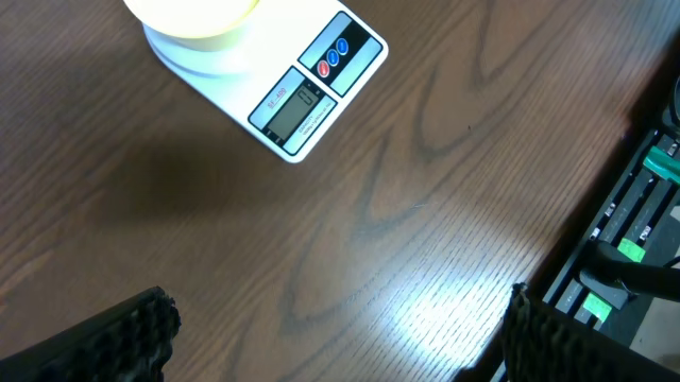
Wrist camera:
[request] Which way is the red button at [322, 68], left or right of the gripper jaws?
[reply] left
[request] How distant is the white scale at [284, 80] from the gripper fingertips?
[reply] 0.269m
[request] My hand camera: how far up or down to the red button at [322, 68] from my aim?
[reply] up: 0.033m
[request] How far should the end effector advance along its axis to be level with the green tape strip at [596, 306]?
[reply] 0.172m
[request] Which way is the green tape strip at [596, 306], left or right of the gripper jaws?
[reply] right
